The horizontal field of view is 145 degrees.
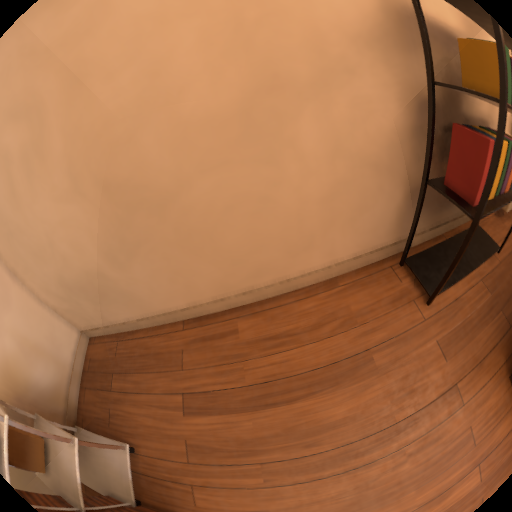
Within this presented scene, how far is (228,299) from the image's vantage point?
1.079 metres

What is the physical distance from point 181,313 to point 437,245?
1668 mm

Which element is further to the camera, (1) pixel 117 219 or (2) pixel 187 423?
(2) pixel 187 423

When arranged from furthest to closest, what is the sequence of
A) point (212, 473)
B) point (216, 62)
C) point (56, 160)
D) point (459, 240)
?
point (459, 240)
point (212, 473)
point (56, 160)
point (216, 62)

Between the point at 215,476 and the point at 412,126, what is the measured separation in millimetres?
1738

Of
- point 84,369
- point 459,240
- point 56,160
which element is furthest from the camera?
point 84,369

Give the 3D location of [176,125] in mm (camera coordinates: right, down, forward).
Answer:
(-241, -396, 493)

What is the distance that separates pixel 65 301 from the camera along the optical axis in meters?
0.926

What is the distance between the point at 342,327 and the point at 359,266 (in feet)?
1.281

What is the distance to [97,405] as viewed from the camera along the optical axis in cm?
79.7

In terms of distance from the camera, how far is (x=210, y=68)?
0.389 m

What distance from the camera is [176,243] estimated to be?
0.796 meters

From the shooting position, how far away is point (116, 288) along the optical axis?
0.918 metres

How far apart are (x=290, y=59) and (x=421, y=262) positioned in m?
1.179

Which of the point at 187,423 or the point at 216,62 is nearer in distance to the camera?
the point at 216,62

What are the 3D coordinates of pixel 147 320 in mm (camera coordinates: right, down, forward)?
(-695, 413, 1125)

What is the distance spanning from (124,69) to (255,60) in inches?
15.40

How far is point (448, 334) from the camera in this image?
63.4 centimetres

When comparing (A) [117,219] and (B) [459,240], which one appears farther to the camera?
(B) [459,240]

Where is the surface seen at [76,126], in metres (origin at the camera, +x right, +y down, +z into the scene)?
(-0.598, -0.431, 0.382)

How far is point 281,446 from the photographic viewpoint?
57.2 cm

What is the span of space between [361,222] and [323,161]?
0.391m

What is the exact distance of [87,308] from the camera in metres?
1.002
